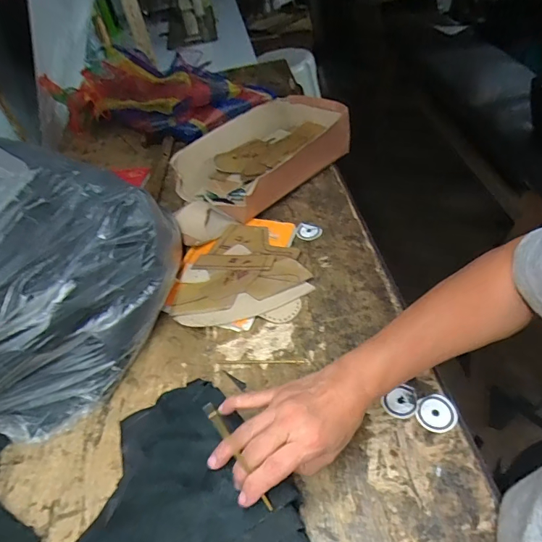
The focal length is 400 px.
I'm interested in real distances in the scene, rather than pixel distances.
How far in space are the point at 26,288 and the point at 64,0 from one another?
0.890 metres

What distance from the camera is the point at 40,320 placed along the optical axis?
0.398m

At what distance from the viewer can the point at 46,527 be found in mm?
393

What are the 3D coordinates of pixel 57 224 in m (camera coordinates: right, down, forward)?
(-0.223, -0.048, 0.423)

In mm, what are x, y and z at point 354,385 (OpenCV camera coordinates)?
(75, 102, 360)

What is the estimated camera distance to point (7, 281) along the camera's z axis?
37.6cm

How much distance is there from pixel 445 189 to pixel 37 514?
175.6cm

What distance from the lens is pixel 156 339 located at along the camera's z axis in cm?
53.5

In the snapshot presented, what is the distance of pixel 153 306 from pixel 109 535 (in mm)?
232

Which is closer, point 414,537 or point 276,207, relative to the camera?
point 414,537

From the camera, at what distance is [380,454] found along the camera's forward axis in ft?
1.306

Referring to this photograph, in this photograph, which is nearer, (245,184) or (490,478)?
(490,478)

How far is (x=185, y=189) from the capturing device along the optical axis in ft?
2.428

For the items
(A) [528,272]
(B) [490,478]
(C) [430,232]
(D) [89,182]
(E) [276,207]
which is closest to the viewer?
(A) [528,272]

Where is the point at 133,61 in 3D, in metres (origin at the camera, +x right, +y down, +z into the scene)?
(-0.309, -0.471, 0.912)

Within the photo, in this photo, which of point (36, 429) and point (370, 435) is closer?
point (370, 435)

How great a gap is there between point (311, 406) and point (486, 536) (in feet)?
0.596

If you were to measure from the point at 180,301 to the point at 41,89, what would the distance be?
2.120 ft

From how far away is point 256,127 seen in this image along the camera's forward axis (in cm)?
81.8

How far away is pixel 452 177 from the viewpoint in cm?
169.2

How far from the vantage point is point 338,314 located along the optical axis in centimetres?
51.8

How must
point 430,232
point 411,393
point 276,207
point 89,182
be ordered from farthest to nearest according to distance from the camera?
point 430,232
point 276,207
point 89,182
point 411,393

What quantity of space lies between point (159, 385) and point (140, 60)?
76.8 centimetres
